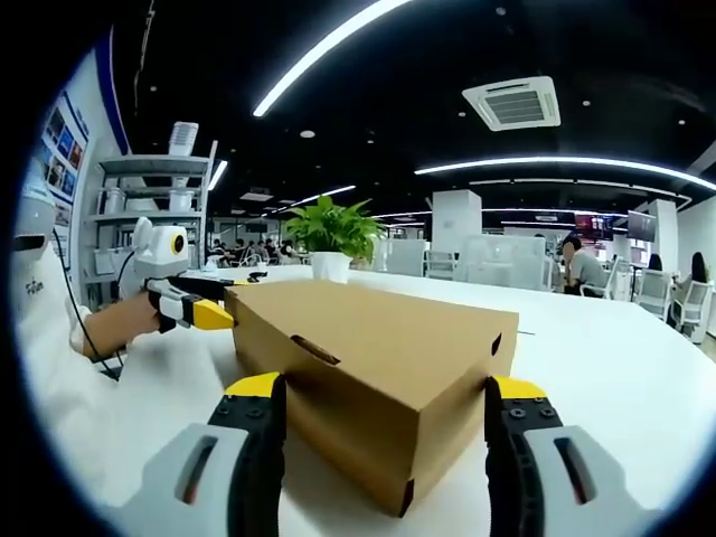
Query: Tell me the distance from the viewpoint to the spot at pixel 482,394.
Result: I'd say 11 centimetres.
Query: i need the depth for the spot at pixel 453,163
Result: 378 centimetres.
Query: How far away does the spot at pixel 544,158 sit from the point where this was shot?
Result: 278 centimetres, roughly.
